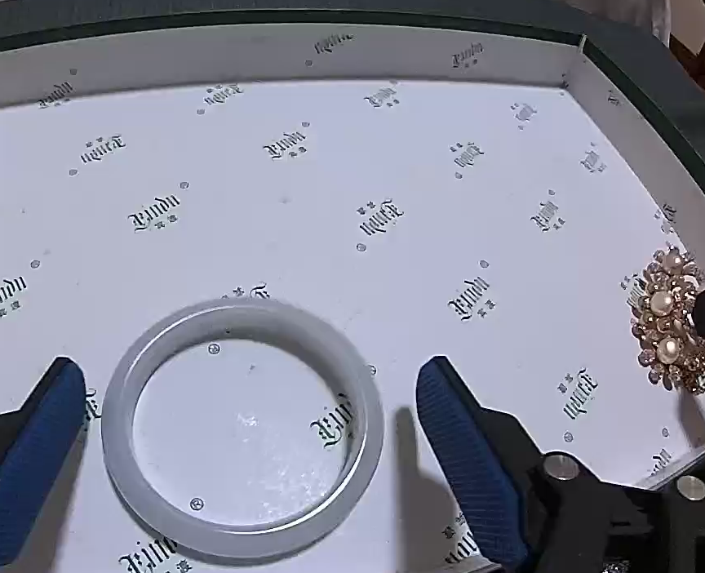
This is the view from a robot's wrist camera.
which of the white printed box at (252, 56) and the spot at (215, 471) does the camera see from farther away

The white printed box at (252, 56)

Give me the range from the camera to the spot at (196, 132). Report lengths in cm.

About 18.5 cm

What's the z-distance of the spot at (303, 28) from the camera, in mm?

About 200 mm

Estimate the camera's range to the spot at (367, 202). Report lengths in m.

About 0.179 m

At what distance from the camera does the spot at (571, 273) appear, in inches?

About 7.0 in

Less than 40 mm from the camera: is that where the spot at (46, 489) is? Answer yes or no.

No

